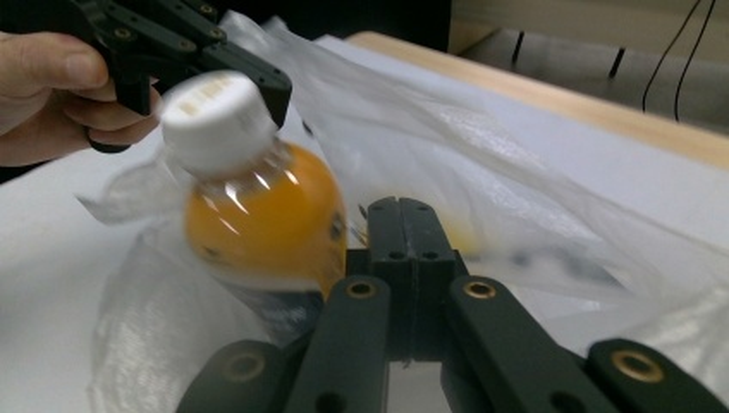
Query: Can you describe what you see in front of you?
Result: A bottle of orange liquid with a white cap stands beside my dark gripper, with crinkled clear plastic spread around it on a white surface. At the upper left, a person's hand is holding another dark gripper-like tool. The table has a light wood-coloured edge, and a couple of dark cables are visible in the background.
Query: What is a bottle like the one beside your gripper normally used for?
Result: Holding a drink
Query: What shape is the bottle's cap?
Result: The cap is a short cylinder.
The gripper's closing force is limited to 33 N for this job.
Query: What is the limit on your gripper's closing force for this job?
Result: 33 N
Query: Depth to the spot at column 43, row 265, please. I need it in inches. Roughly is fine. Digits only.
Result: 13
